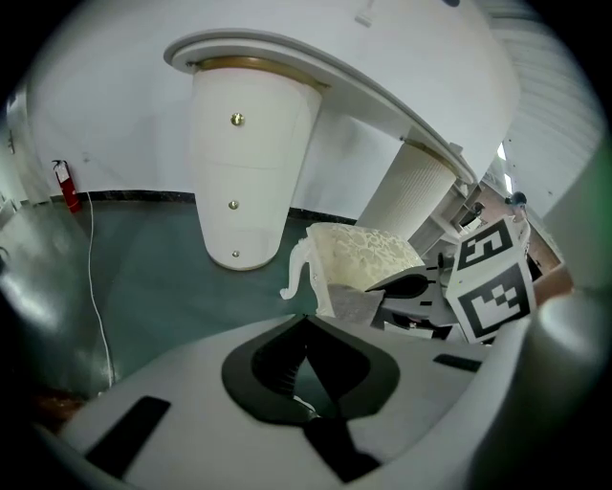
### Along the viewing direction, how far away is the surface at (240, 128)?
24.9 cm

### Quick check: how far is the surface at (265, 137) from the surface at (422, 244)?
134.7 cm

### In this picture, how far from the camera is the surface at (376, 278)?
25.2 cm

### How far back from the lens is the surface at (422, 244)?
102.9 cm

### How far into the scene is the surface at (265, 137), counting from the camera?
28.6 cm

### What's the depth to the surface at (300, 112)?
27.8 cm

